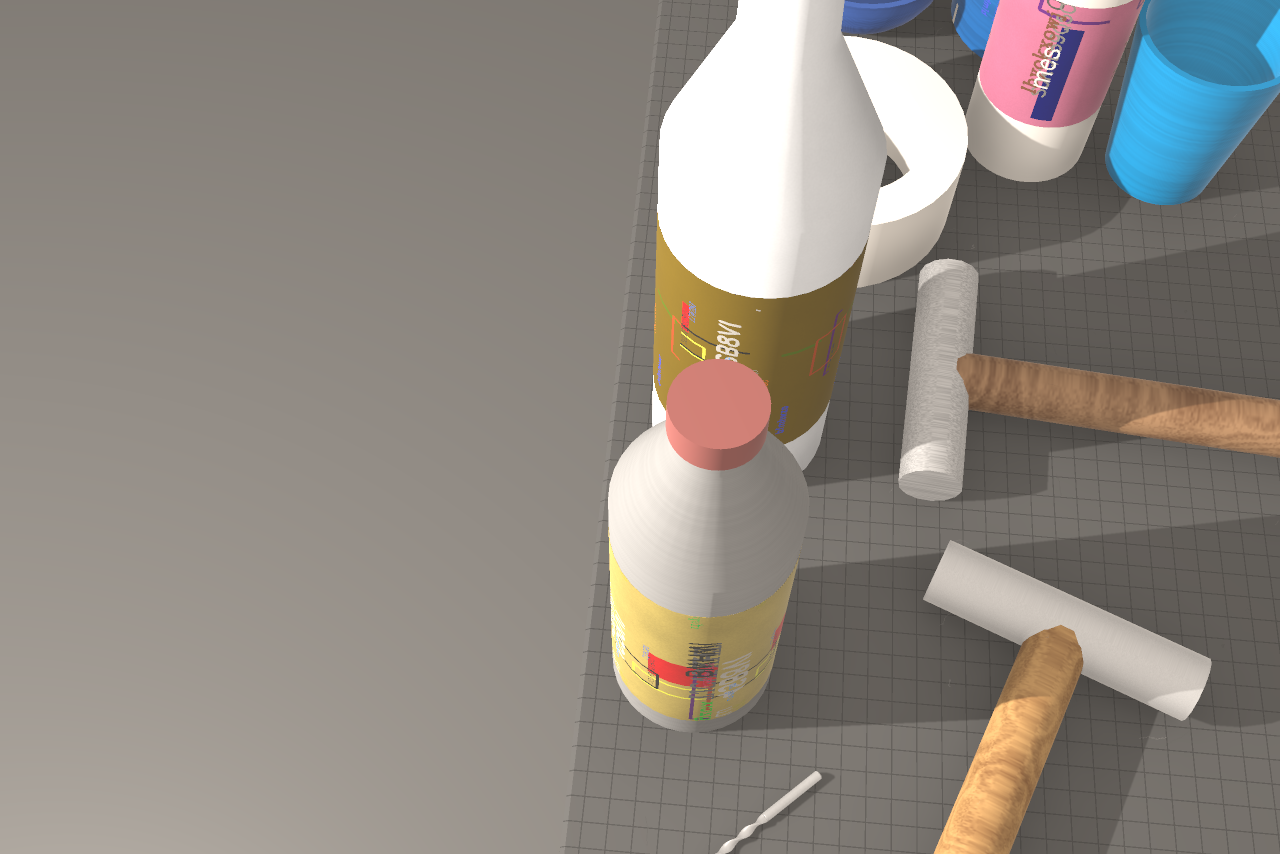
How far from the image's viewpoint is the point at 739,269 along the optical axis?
48.8 centimetres

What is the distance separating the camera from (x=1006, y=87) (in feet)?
2.207

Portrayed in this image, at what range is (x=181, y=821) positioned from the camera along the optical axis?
1336mm

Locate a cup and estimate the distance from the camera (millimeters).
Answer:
(1183, 110), 644 millimeters

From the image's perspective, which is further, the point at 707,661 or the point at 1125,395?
the point at 1125,395

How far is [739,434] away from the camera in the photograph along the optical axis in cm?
41.2

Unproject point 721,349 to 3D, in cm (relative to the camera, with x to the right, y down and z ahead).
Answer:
(3.0, -2.8, 53.3)

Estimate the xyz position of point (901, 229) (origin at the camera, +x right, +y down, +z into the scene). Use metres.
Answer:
(0.117, -0.088, 0.653)

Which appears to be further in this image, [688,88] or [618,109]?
[618,109]

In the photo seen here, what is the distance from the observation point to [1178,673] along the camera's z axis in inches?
22.21

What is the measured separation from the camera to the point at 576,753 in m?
0.574

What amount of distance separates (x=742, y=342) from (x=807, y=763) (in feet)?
0.564

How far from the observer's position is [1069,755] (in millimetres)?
575

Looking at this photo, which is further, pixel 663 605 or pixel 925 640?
pixel 925 640

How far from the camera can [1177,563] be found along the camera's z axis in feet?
2.021

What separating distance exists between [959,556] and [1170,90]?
23.1cm

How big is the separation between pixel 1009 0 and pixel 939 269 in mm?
121

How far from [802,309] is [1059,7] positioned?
21.4 centimetres
